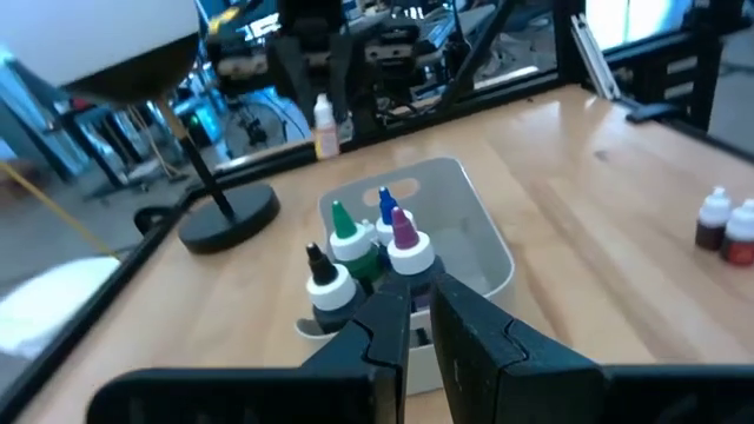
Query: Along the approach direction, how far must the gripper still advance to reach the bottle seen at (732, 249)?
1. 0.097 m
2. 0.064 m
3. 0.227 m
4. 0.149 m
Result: 4. 0.149 m
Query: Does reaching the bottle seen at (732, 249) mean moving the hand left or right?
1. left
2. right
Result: 2. right
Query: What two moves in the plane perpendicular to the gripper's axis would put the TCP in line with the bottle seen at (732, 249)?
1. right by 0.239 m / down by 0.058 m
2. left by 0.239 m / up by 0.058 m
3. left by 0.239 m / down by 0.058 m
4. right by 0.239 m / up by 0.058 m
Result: 1. right by 0.239 m / down by 0.058 m
